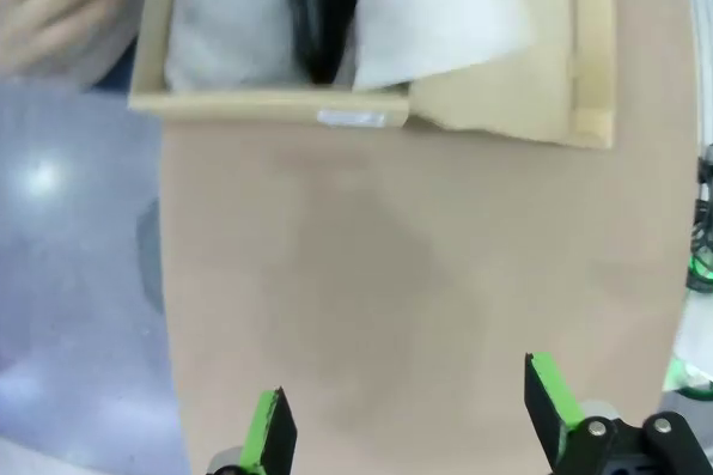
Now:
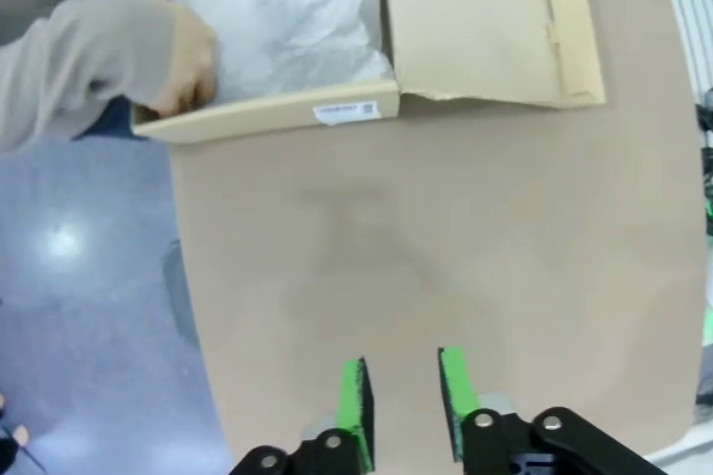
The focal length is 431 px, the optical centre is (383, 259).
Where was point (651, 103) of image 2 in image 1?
[655, 154]
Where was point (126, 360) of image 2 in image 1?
[87, 311]
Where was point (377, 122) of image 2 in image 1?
[379, 130]
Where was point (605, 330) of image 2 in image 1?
[569, 367]
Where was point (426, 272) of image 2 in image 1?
[404, 286]
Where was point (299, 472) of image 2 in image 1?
on the gripper
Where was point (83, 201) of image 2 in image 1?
[66, 144]
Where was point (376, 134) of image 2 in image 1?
[376, 141]
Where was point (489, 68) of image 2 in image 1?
[502, 93]
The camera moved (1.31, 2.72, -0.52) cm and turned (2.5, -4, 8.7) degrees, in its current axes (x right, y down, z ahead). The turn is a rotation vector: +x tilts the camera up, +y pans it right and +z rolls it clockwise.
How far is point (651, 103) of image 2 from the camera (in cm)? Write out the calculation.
Match in image 1: (655, 154)
Lens distortion: too large to triangulate
Depth by eye ≈ 40.4 cm
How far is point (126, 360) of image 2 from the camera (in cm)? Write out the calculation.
Match in image 1: (87, 311)
Lens distortion: too large to triangulate
Depth by eye ≈ 137.6 cm
